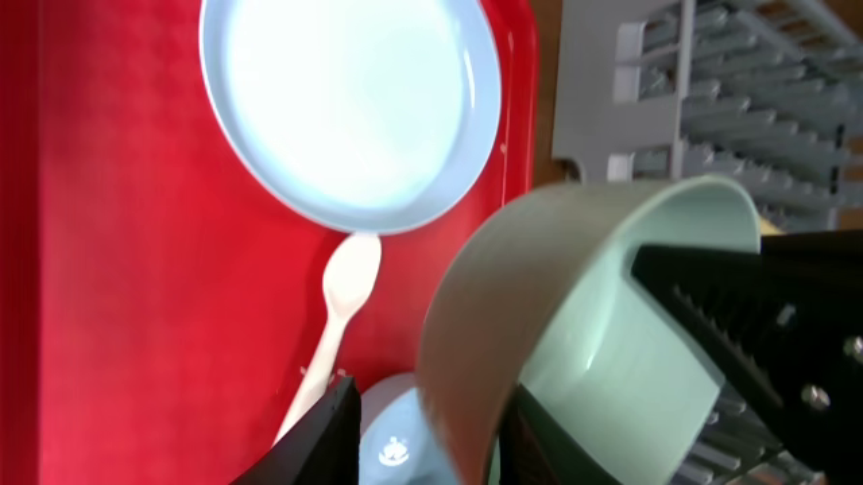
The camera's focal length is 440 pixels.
If you want to line up with the white spoon, is it a left or a right move? Return JSON.
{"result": "left"}

Find the distance between the white spoon and the camera. Give it in millimeters. Return JSON.
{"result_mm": 262}

